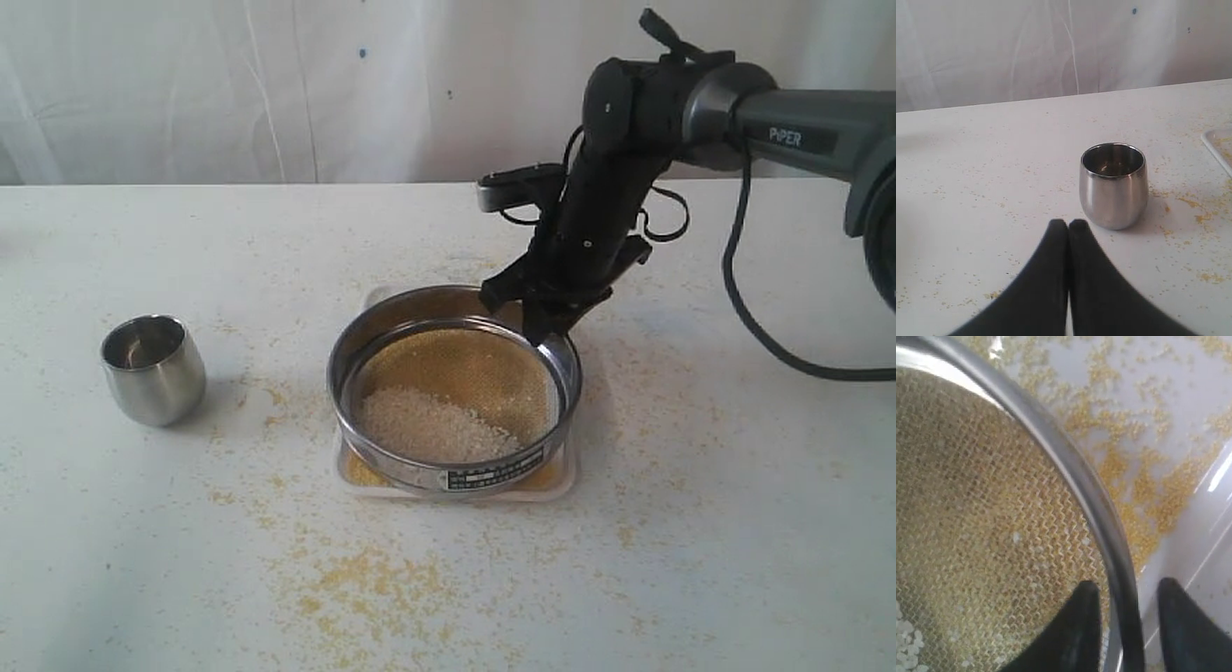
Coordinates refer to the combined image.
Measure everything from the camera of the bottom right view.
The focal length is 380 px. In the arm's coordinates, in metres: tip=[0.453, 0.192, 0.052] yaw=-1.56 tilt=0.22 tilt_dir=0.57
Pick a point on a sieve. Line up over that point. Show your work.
Sieve: pixel (1066, 454)
Going straight down, the gripper lands at: (1132, 581)
Error right in the image: about -0.024 m
Error up in the image: about 0.049 m
Image right, in the arm's axes = (cos(yaw), sin(yaw)) = (cos(-1.56), sin(-1.56)) = (0.011, -1.000)
Image up, in the arm's axes = (-sin(yaw), cos(yaw)) = (1.000, 0.011)
Move = error right * image right + error up * image up = -0.024 * (0.011, -1.000) + 0.049 * (1.000, 0.011) = (0.049, 0.025) m
Goal = tip + move = (0.453, 0.192) + (0.049, 0.025) = (0.502, 0.217) m
Distance to move = sqrt(0.049^2 + 0.025^2) = 0.055 m
Lined up already (within 0.02 m)? 0.055 >= 0.02, so no
